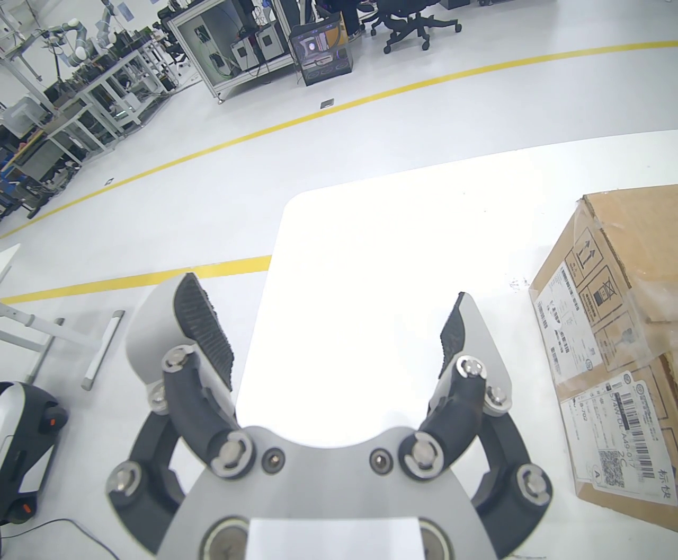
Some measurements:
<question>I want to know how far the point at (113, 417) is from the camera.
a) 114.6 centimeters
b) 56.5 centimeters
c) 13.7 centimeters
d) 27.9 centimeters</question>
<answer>a)</answer>
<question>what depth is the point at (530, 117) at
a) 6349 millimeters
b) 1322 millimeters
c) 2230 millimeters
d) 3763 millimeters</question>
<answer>b)</answer>
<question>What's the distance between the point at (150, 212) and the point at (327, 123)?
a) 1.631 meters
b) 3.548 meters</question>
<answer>a)</answer>
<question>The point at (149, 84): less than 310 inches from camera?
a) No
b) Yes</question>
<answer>b)</answer>
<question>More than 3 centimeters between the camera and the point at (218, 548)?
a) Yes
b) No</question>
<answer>a)</answer>
